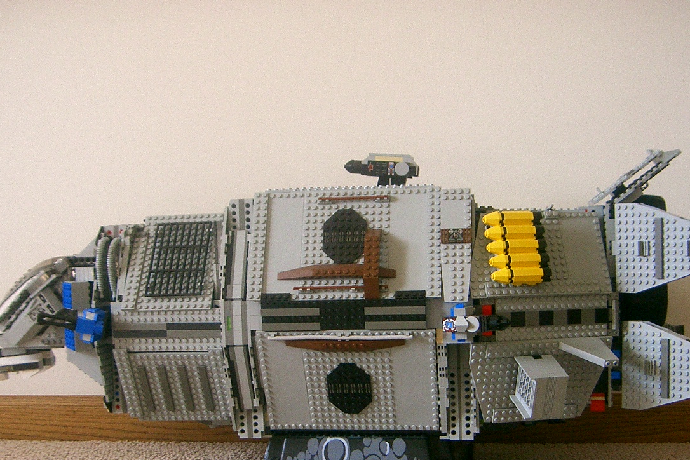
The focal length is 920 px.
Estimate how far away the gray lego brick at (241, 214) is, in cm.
103.8
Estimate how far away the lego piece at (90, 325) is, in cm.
102.2
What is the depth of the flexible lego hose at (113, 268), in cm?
106.9
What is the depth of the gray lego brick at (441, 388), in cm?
99.6
